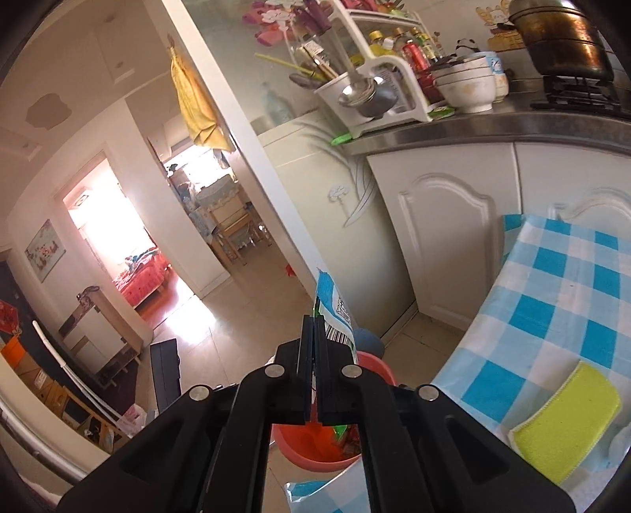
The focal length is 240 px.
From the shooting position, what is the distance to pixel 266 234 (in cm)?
284.7

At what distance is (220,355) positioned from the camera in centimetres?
146.4

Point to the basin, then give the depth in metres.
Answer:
[308,446], 0.359 metres

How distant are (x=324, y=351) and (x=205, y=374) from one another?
1.624 meters

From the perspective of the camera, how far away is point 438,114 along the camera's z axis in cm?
37.1

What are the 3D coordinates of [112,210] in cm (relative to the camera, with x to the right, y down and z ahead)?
(-375.0, -93.3, 320.3)

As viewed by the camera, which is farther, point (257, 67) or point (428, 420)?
point (257, 67)

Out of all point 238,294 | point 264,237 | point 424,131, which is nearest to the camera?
point 424,131

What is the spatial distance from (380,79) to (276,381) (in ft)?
1.827

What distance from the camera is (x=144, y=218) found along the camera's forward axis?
6.370 feet

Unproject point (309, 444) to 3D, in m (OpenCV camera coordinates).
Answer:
(-0.015, 0.353, 0.373)

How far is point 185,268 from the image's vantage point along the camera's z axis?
229.7 centimetres

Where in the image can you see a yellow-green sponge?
[568, 422]

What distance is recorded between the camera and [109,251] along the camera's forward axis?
333.7 centimetres

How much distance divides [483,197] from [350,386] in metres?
0.506

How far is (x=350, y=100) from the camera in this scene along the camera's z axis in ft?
1.328

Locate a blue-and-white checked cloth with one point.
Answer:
(552, 300)

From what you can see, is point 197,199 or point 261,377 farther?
point 197,199

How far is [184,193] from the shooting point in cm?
244.1

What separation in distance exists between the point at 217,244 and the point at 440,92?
255.7 cm
